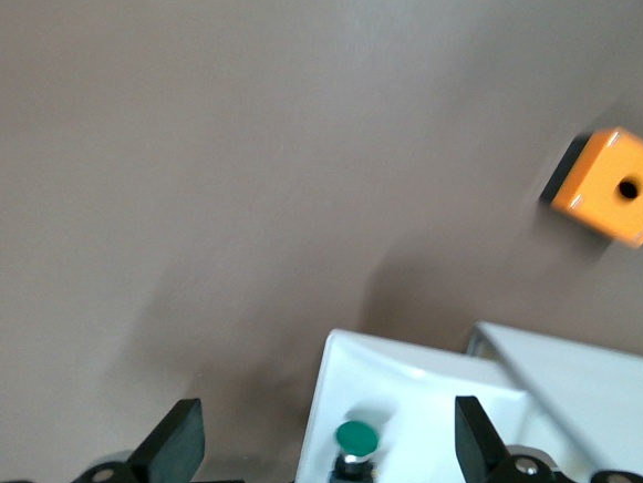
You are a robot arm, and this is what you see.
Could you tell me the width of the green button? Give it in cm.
3.5 centimeters.
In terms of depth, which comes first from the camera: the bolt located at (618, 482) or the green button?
The bolt.
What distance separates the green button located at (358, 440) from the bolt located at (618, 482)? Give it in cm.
29.1 centimeters.
